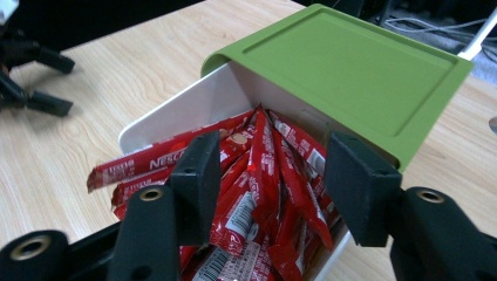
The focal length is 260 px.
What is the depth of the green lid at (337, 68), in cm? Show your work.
Actual size: about 13.6 cm
Opposite edges: (259, 31), (438, 117)
Size in the image = sqrt((438 - 259)^2 + (117 - 31)^2) = 199 px
Depth = focal length * actual size / size in the image = 260 * 13.6 / 199 = 17.8 cm
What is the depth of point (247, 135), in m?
0.226
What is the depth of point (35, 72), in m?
0.383
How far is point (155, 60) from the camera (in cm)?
40.5
